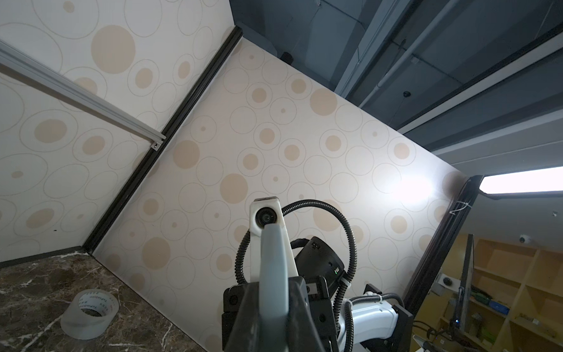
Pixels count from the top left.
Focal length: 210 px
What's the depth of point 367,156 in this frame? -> ~80 cm
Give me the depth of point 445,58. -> ~256 cm
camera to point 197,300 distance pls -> ~74 cm
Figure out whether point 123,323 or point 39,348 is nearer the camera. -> point 39,348
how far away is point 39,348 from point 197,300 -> ~40 cm
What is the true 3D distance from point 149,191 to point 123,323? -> ~39 cm
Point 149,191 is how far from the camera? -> ~78 cm
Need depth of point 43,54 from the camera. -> ~37 cm
